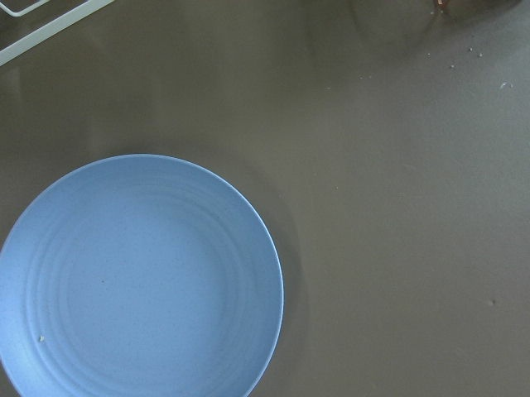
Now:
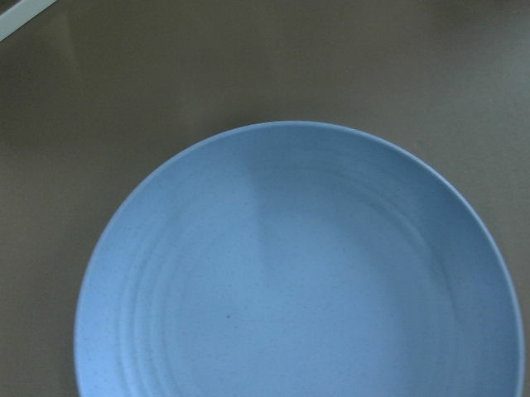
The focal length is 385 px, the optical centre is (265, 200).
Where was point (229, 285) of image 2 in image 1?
[107, 261]
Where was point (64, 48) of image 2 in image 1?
[13, 92]
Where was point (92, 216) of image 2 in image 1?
[19, 207]
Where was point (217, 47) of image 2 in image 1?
[118, 100]
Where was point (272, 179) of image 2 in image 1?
[142, 191]
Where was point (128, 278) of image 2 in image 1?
[36, 250]
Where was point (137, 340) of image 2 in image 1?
[38, 292]
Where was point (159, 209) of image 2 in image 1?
[61, 206]
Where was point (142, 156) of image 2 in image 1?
[58, 170]
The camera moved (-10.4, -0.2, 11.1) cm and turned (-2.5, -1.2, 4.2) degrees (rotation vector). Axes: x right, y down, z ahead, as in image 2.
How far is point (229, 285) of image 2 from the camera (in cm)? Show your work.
In image 1: (107, 261)
Lens distortion: small
With the camera's turn undone = (107, 261) rotated by (2.5, 1.2, -4.2) degrees = (122, 254)
Parallax in x = 122 - 229 = -107 px
Pixels from centre = 122 - 265 = -143 px
Depth = (focal length · move right - pixels from centre · move ahead) / parallax = (385 · (-10.4) - (-143) · 11.1) / (-107) = (-4004 - (-1587.3)) / (-107) = -2416.7 / (-107) = 22.6 cm
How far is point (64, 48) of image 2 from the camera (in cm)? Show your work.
In image 1: (13, 92)
Lens distortion: small
With the camera's turn undone = (13, 92) rotated by (2.5, 1.2, -4.2) degrees = (14, 94)
Parallax in x = 14 - 64 = -50 px
Pixels from centre = 14 - 265 = -251 px
Depth = (focal length · move right - pixels from centre · move ahead) / parallax = (385 · (-10.4) - (-251) · 11.1) / (-50) = (-4004 - (-2786.1)) / (-50) = -1217.9 / (-50) = 24.4 cm
